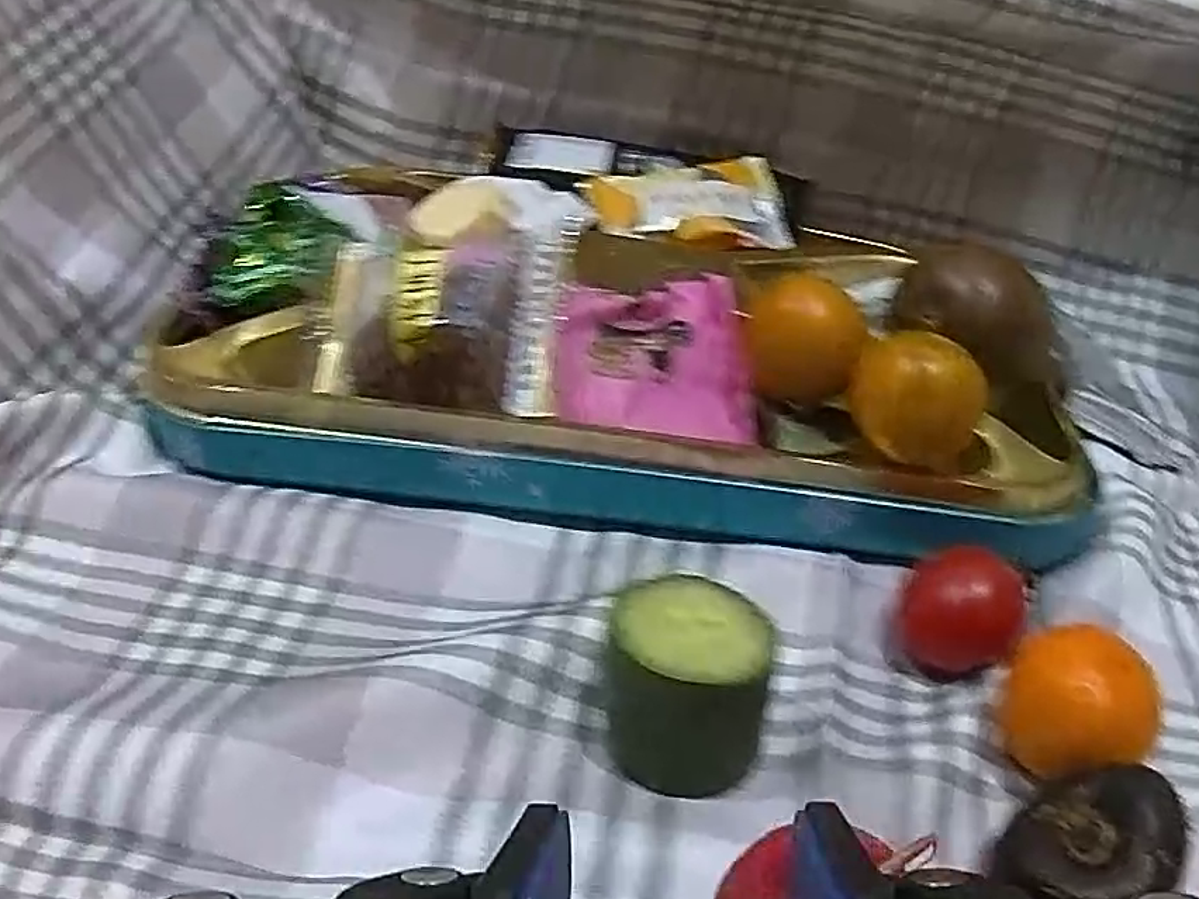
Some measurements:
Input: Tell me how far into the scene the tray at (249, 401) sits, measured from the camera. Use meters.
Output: Roughly 0.286m
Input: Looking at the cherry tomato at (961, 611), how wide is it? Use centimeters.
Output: Roughly 3.4cm
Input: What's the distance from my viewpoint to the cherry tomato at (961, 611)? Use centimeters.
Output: Roughly 26.3cm
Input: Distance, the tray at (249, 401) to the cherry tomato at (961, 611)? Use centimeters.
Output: Roughly 20.9cm
